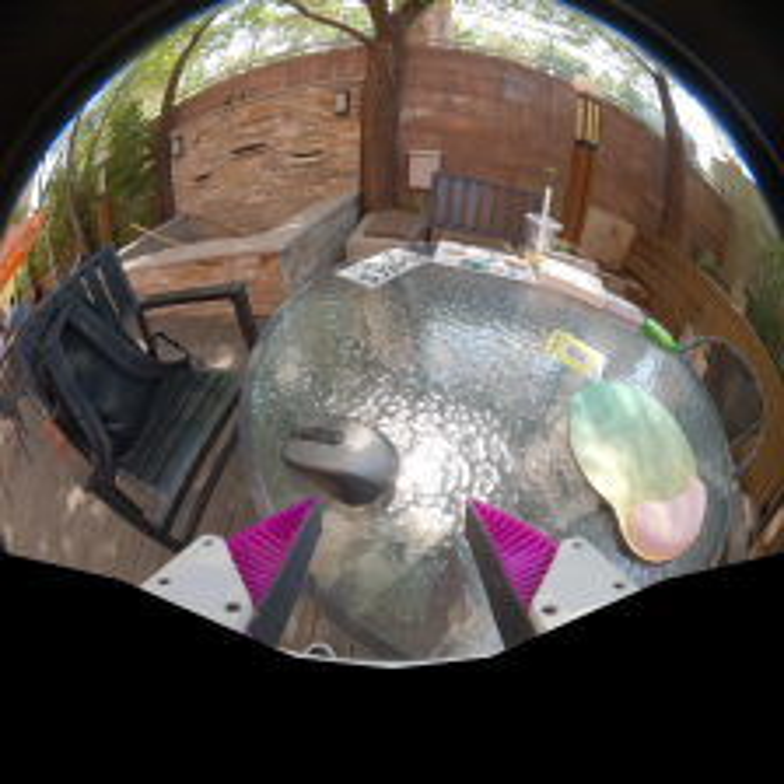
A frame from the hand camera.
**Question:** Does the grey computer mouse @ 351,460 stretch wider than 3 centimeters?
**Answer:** Yep.

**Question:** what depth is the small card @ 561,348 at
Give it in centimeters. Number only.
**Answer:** 38.0

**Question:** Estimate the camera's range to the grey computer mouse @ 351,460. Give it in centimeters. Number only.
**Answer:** 21.2

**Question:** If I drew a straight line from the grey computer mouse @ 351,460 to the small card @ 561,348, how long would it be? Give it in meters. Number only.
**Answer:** 0.333

